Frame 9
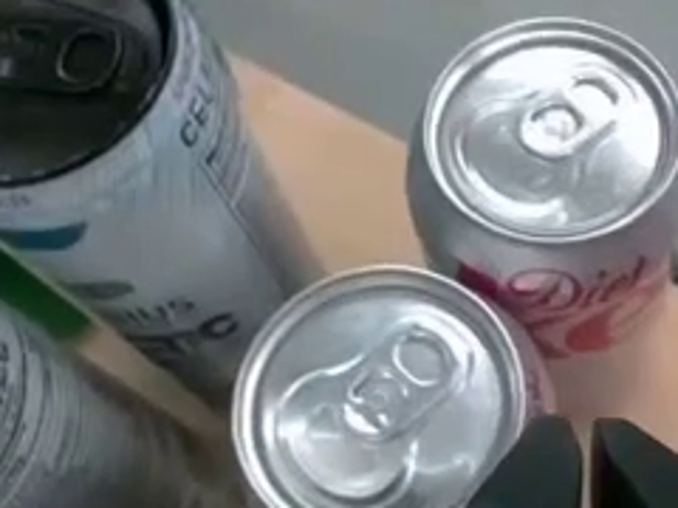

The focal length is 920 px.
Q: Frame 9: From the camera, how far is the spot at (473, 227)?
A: Roughly 18.2 centimetres from the viewpoint.
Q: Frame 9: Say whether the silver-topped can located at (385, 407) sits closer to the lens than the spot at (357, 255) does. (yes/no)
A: Yes.
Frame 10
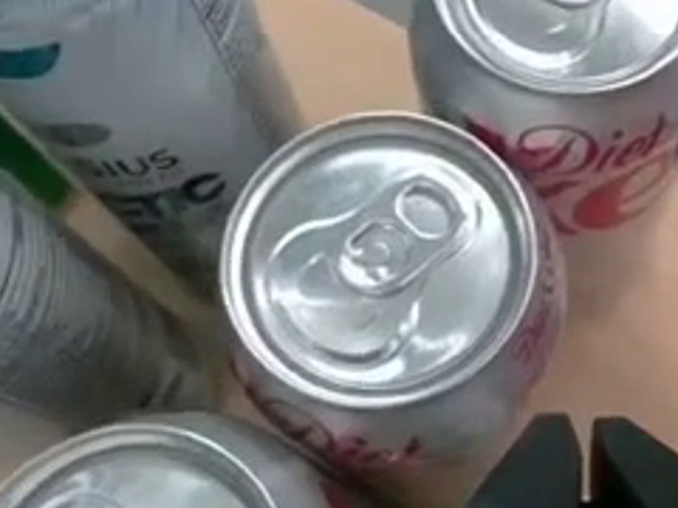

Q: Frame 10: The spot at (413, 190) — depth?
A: Estimated at 16.3 centimetres.
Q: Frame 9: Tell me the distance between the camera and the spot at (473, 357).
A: I'd estimate 17.1 centimetres.
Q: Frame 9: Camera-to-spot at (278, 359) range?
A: That's 17.9 centimetres.
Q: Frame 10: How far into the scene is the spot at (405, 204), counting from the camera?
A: Roughly 16.3 centimetres.
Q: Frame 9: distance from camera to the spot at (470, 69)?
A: Maybe 19.7 centimetres.
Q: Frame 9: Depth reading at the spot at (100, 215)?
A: About 17.3 centimetres.
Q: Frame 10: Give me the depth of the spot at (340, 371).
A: About 15.4 centimetres.
